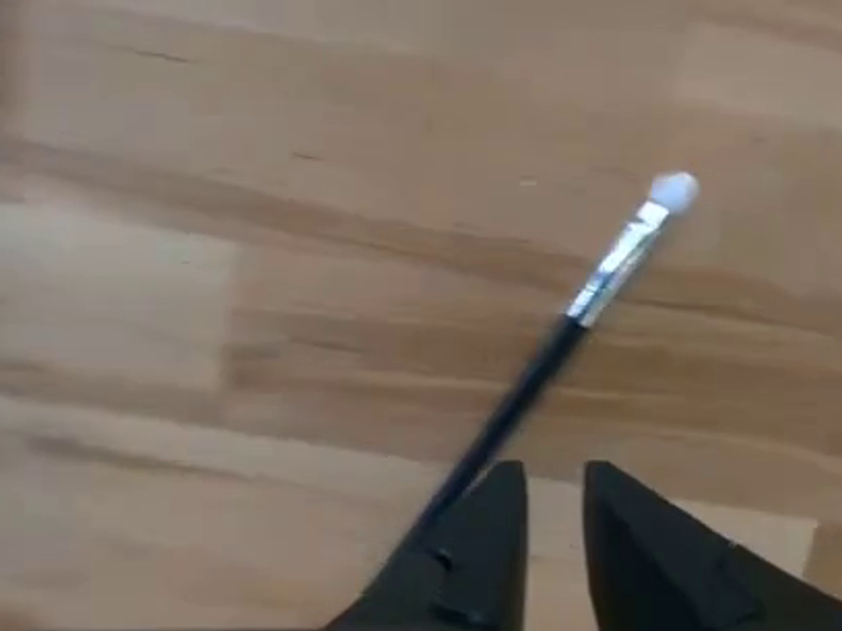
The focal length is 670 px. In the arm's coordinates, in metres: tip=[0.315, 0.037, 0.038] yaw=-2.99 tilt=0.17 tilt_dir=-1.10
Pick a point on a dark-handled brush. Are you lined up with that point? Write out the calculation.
Dark-handled brush: at (560, 341)
Going straight down, the gripper lands at: (556, 405)
Offset right in the picture: about 0.001 m
Offset up in the picture: about 0.016 m
Picture right, in the arm's axes = (cos(yaw), sin(yaw)) = (cos(-2.99), sin(-2.99)) = (-0.989, -0.151)
Picture up, in the arm's axes = (-sin(yaw), cos(yaw)) = (0.151, -0.989)
Move = offset right * picture right + offset up * picture up = 0.001 * (-0.989, -0.151) + 0.016 * (0.151, -0.989) = (0.001, -0.016) m
Target = tip + move = (0.315, 0.037) + (0.001, -0.016) = (0.316, 0.021) m
Length of the move = sqrt(0.001^2 + (-0.016)^2) = 0.016 m
Lined up (within 0.02 m)? 0.016 < 0.02, so yes
